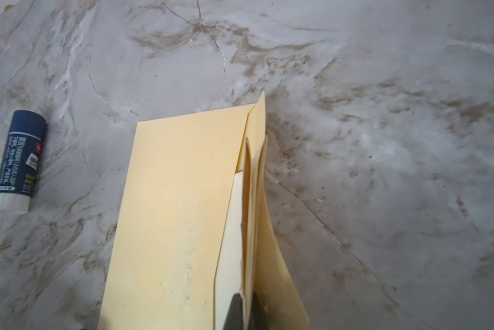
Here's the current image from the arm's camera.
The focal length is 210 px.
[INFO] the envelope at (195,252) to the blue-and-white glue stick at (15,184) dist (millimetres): 200
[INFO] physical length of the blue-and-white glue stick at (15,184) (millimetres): 98
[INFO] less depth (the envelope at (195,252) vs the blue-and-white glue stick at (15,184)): envelope
